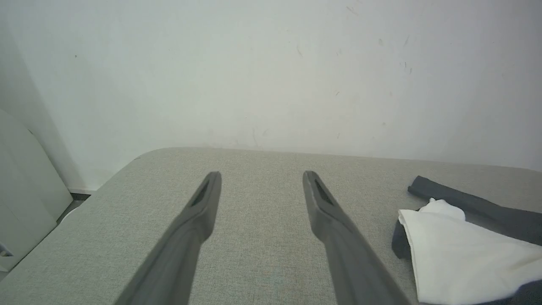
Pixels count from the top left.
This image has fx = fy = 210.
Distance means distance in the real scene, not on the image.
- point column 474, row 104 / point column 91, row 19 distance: 1090 millimeters
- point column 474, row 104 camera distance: 570 millimeters
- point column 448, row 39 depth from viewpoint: 496 millimeters
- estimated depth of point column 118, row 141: 727 millimeters
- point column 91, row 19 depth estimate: 537 millimeters
